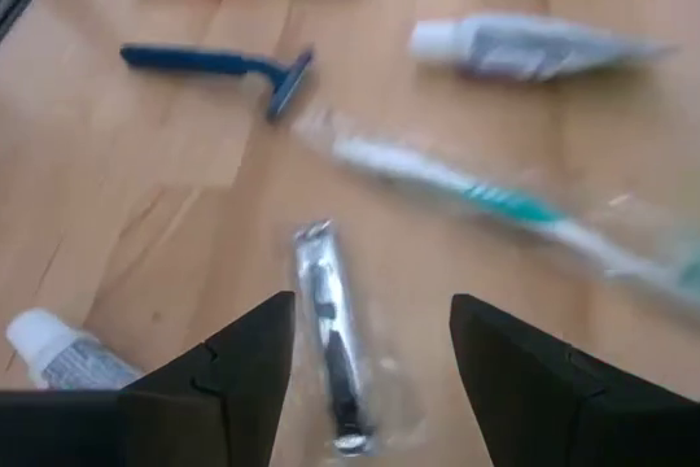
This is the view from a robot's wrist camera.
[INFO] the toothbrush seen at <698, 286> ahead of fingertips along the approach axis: 0.020 metres.
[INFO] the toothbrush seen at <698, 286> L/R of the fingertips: Right.
